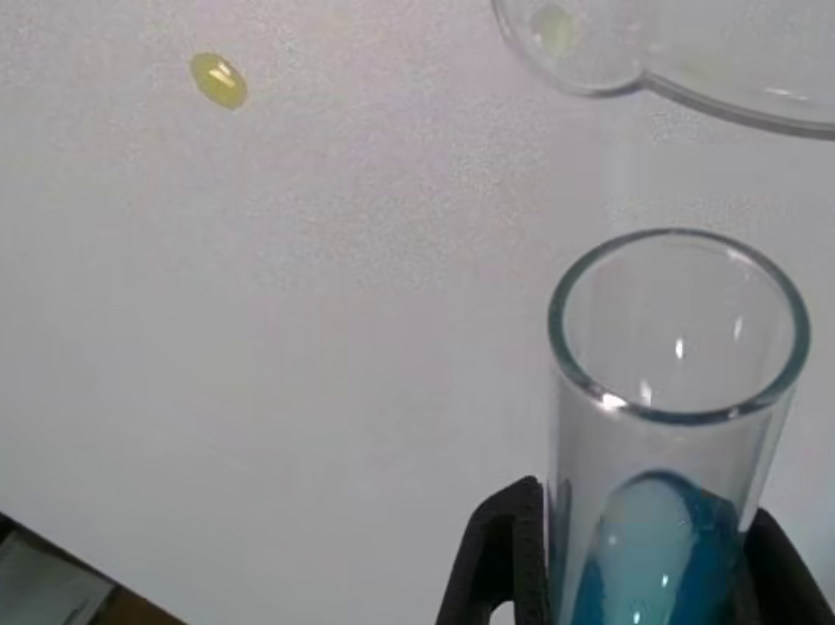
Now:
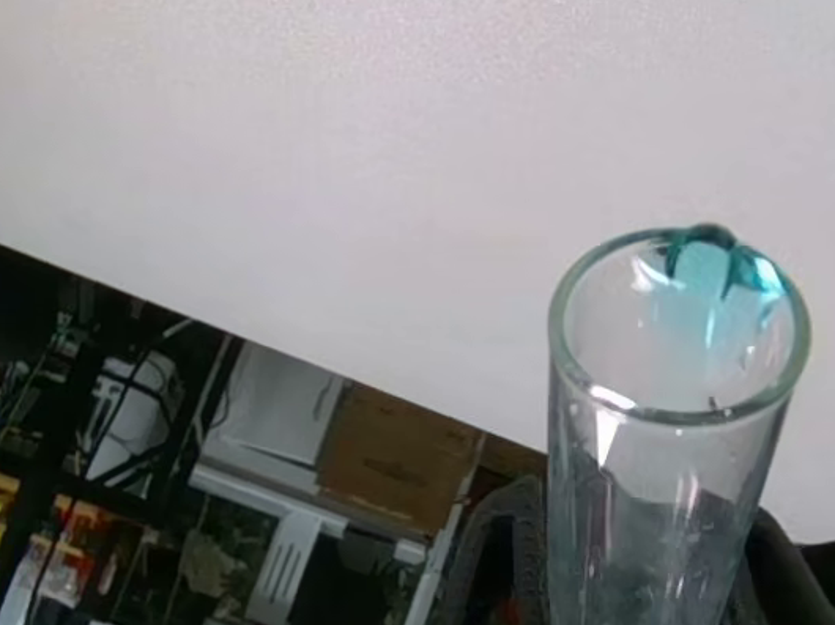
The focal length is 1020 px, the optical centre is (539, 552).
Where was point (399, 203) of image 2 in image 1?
[203, 378]
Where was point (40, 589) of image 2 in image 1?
out of view
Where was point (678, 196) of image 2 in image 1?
[507, 421]
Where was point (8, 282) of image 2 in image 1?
out of view
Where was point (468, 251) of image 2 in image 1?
[269, 446]
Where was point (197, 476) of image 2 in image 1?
out of view
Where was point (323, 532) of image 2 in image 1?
out of view
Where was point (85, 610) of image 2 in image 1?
out of view
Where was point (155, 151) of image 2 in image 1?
out of view
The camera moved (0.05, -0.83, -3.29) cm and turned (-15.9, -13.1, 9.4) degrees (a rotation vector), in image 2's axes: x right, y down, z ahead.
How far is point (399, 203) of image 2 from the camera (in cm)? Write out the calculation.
Same point in image 1: (203, 378)
Lens distortion: small
Without the rotation = (203, 378) rotated by (15.9, 13.1, -9.4) degrees = (383, 124)
Parallax in y = 124 - 203 = -79 px
Pixels from centre = 124 - 552 = -428 px
Depth = (focal length * move down - pixels from centre * move ahead) / parallax = (1020 * (-0.83) - (-428) * (-3.29)) / (-79) = (-846.6 - 1408.12) / (-79) = -2254.72 / (-79) = 28.5 cm
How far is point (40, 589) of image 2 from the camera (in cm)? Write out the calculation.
Same point in image 1: out of view, so can't triangulate
Depth by eye ~ 201.9 cm
